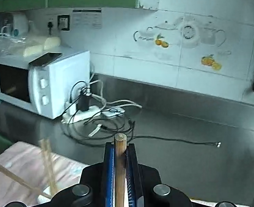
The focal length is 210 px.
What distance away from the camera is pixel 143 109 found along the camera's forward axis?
1.03 meters

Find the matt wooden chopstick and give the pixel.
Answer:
(119, 192)

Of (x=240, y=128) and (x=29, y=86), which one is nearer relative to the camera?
(x=29, y=86)

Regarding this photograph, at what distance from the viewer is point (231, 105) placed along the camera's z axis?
0.92m

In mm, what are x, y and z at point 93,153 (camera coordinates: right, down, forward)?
(-116, 172, 714)

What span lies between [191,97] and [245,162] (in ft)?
1.33

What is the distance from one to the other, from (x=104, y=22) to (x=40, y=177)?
0.78 m

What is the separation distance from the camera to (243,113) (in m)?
0.90

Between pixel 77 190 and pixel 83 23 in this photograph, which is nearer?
pixel 77 190

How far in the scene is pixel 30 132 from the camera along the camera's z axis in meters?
0.79

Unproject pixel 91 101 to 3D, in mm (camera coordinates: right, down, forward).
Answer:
(-162, -9, 973)

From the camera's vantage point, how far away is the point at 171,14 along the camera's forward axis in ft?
2.88

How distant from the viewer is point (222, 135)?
0.87 metres

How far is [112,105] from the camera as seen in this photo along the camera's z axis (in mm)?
1051

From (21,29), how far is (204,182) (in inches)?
45.72

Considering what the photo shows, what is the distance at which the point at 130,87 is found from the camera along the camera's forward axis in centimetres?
107.1

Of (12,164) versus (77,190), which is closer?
(77,190)

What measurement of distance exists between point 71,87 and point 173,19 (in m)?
0.55
